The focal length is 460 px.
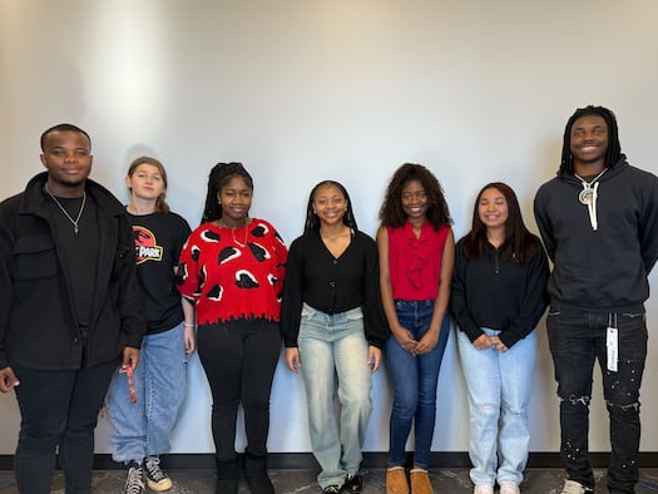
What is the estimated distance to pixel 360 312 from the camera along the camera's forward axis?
2.22 metres

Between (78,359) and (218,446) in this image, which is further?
(218,446)

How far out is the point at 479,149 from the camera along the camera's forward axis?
248 cm

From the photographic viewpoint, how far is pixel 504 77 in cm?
246

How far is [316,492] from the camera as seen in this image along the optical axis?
231 centimetres

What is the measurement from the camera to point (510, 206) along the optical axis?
216 cm

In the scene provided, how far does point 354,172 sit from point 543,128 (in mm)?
1041

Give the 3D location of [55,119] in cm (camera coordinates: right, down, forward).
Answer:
(-146, -68, 249)

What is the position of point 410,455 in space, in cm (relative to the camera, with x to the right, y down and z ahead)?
(45, 116, 256)

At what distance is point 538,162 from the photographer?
8.12ft

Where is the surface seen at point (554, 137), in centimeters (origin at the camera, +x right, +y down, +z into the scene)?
(121, -59, 247)

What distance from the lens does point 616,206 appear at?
1.94 metres

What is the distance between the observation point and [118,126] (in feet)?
8.17

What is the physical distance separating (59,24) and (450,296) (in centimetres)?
247

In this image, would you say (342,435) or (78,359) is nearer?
(78,359)

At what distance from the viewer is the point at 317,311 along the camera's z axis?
2.21 metres

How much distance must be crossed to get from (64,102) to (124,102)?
12.4 inches

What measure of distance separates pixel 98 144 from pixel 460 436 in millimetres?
2543

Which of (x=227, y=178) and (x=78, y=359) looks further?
(x=227, y=178)

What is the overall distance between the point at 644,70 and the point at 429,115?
1161mm

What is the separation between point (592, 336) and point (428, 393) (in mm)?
778
